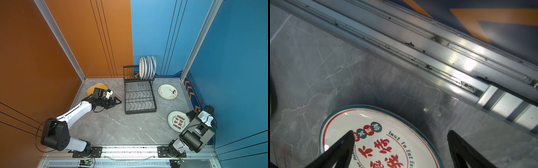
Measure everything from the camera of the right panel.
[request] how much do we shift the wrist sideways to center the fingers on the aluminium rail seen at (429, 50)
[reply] 3.6 centimetres right
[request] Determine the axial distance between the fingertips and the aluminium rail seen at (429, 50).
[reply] 5.4 centimetres
